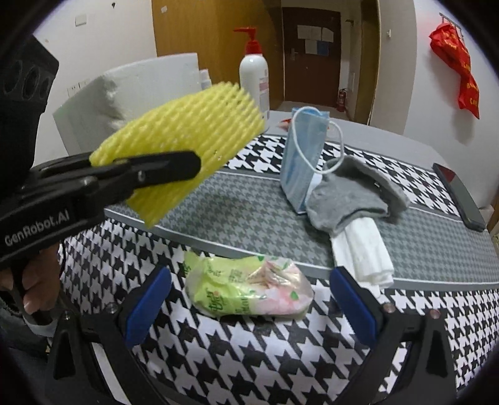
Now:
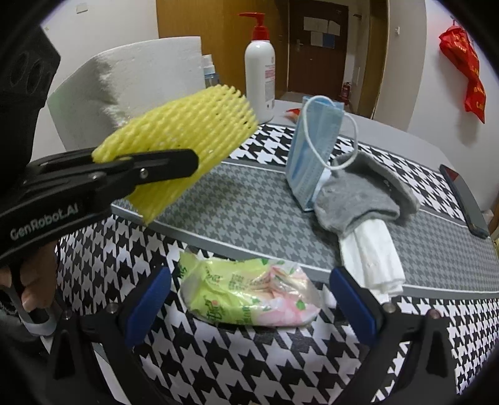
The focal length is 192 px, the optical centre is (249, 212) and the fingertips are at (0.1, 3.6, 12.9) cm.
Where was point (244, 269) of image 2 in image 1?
[242, 265]
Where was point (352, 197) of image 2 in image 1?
[342, 198]
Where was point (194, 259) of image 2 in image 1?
[196, 257]
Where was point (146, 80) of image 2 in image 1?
[149, 97]
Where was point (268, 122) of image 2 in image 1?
[264, 133]
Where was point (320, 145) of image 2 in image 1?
[310, 152]
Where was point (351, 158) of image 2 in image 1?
[339, 162]
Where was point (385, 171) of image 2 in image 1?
[373, 172]
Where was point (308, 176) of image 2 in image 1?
[300, 181]
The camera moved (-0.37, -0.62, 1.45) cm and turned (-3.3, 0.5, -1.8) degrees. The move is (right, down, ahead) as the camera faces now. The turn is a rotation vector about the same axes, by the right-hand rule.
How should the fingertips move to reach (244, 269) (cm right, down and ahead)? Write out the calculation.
In image 1: (242, 265)
Lens distortion: small
Without the rotation = (242, 265) rotated by (3.3, -0.5, 1.8) degrees = (239, 253)
Parallax in y = 253 - 269 = -16 px
Pixels from centre = 253 - 212 = 41 px
Depth = (focal length * move down - pixels from centre * move ahead) / parallax = (192 * (-0.62) - 41 * 1.45) / (-16) = (-119.04 - 59.45) / (-16) = -178.49 / (-16) = 11.2 cm
Right of the camera ≈ -0.3 cm
Down from the camera ≈ 3.5 cm
From the fingertips = (right, down, depth) - fingertips = (-0.3, 3.5, 11.2) - (0.1, 3.6, 12.9) = (-0.4, -0.1, -1.7) cm
Between the fingers? yes
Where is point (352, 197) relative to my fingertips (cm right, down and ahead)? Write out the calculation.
In image 1: (342, 198)
Lens distortion: too large to triangulate
Depth by eye ≈ 14.0 cm
Right of the camera ≈ 8.3 cm
Down from the camera ≈ -1.2 cm
From the fingertips = (right, down, depth) - fingertips = (8.3, -1.2, 14.0) - (0.1, 3.6, 12.9) = (8.2, -4.8, 1.1) cm
Between the fingers? no
